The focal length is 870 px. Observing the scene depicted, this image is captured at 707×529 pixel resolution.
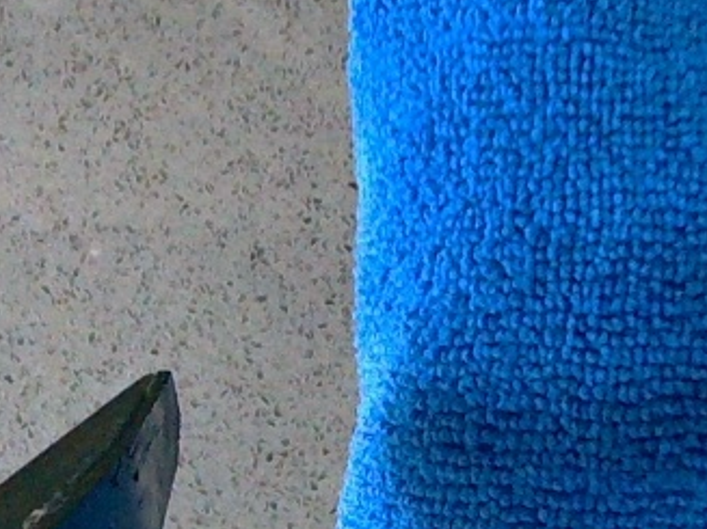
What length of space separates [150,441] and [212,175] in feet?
0.672

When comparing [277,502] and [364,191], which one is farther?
[277,502]

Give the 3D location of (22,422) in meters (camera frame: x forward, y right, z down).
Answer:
(0.302, -0.110, 0.052)

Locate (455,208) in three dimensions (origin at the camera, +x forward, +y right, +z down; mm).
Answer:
(108, 13, -7)

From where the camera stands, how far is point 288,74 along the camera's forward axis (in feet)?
0.949

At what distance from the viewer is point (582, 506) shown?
0.098m

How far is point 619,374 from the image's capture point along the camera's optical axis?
3.91 inches

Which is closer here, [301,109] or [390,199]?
[390,199]

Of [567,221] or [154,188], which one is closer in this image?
[567,221]

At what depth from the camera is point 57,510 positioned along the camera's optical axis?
0.256 feet

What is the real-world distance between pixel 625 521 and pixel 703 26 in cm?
6.5

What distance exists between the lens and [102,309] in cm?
29.9

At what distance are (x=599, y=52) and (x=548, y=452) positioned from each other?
50 millimetres

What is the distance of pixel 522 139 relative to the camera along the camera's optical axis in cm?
10.6

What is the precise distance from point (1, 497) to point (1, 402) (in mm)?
243

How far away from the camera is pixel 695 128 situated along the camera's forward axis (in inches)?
4.14

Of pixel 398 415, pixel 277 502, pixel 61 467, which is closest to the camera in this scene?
pixel 61 467

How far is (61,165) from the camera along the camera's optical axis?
1.019ft

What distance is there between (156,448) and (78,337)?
214 mm

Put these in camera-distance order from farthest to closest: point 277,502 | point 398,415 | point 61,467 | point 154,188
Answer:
1. point 154,188
2. point 277,502
3. point 398,415
4. point 61,467

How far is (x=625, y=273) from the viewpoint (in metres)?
0.101

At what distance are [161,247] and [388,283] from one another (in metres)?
0.196

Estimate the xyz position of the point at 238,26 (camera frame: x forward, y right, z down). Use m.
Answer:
(0.297, -0.039, -0.082)
